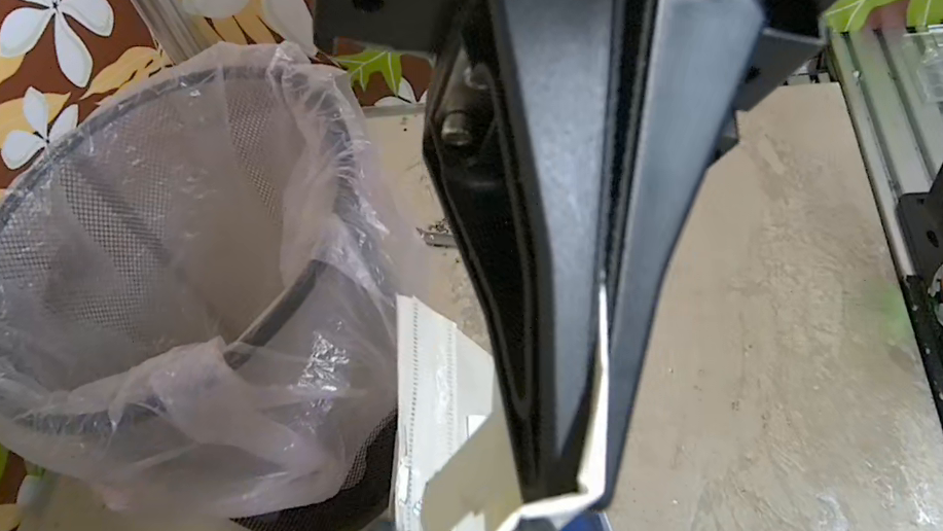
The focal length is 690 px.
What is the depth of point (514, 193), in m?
0.11
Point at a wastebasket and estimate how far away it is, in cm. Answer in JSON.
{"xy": [170, 315], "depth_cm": 52.9}
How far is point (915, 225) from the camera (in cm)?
56.1
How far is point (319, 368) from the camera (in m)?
0.34
